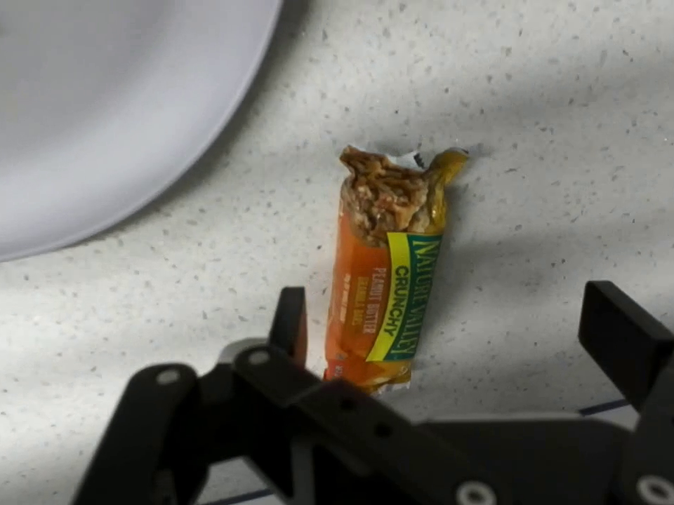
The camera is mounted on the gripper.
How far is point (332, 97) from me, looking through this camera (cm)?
Its depth is about 19 cm.
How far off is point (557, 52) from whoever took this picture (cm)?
About 19 cm.
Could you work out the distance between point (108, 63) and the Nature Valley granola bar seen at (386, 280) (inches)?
That's roughly 5 in.
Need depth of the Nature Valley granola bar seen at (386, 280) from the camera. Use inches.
That's 8 in.
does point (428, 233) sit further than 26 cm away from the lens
No.
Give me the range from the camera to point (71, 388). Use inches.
Roughly 10 in from the viewpoint.
